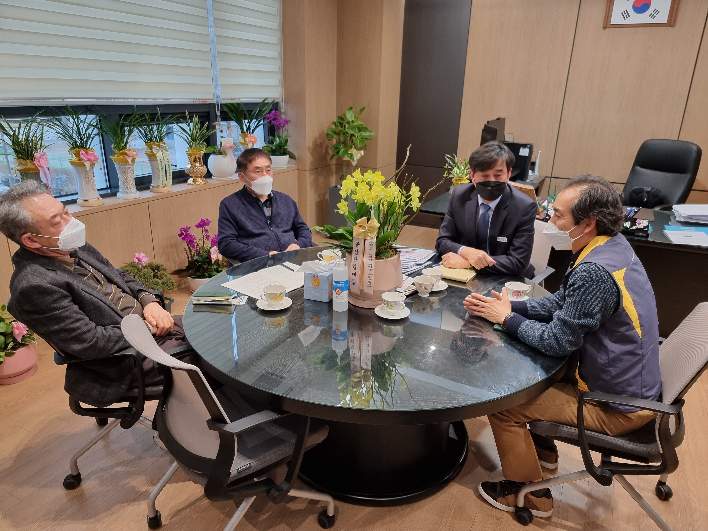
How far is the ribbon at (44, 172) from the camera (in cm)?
297.0
